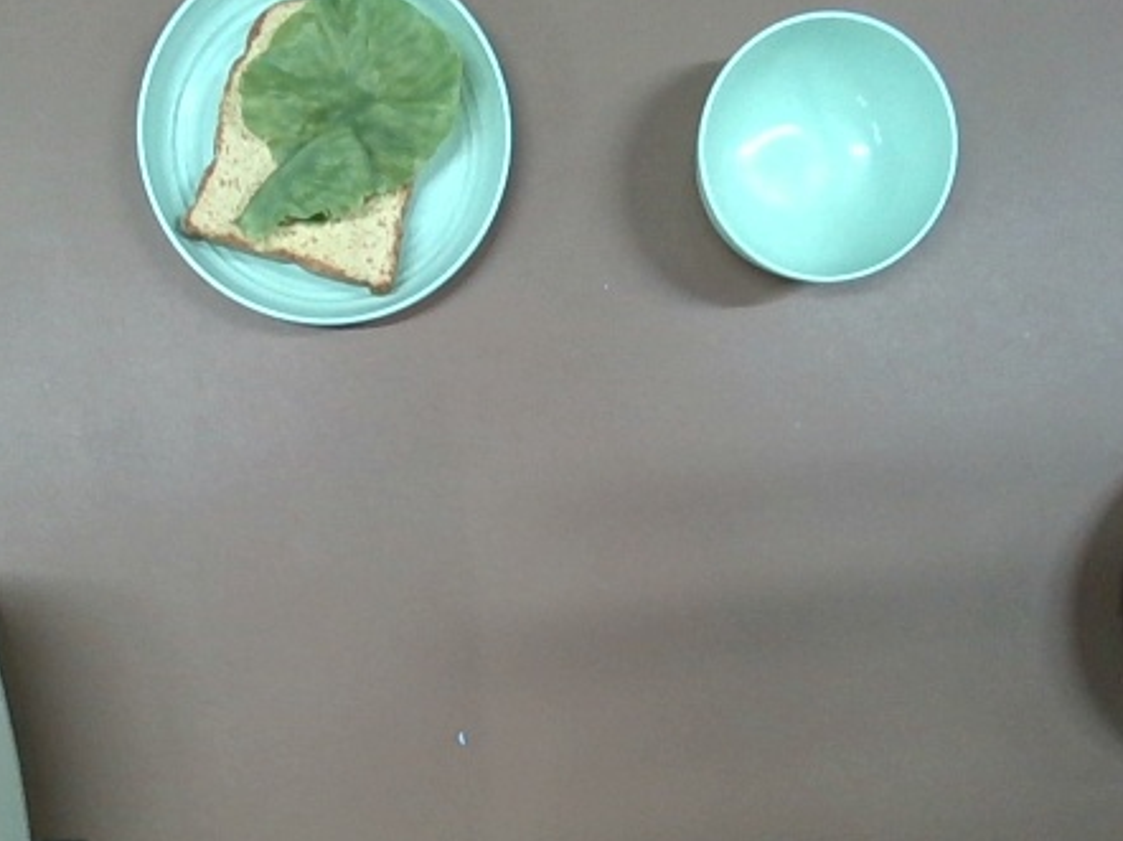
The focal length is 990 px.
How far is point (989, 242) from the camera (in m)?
0.558
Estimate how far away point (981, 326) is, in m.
0.563
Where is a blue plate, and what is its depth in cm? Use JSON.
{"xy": [201, 39], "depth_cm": 52.5}
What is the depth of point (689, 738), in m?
0.581
